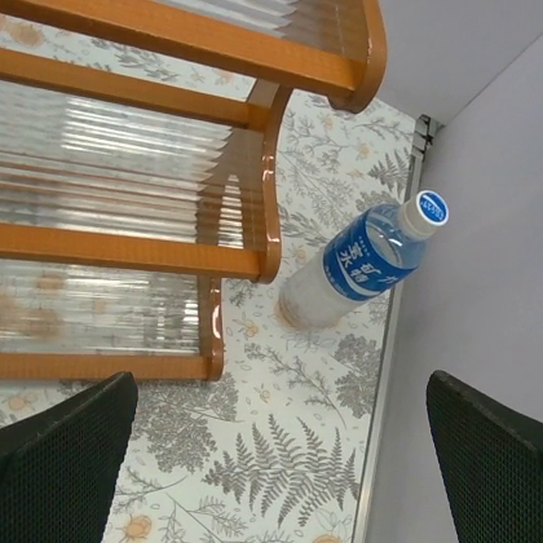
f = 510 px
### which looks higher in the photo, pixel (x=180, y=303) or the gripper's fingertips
pixel (x=180, y=303)

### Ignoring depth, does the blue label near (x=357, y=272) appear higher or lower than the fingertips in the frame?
higher

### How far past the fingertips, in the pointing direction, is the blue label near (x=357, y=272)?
8.3 in

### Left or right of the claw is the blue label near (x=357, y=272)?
right

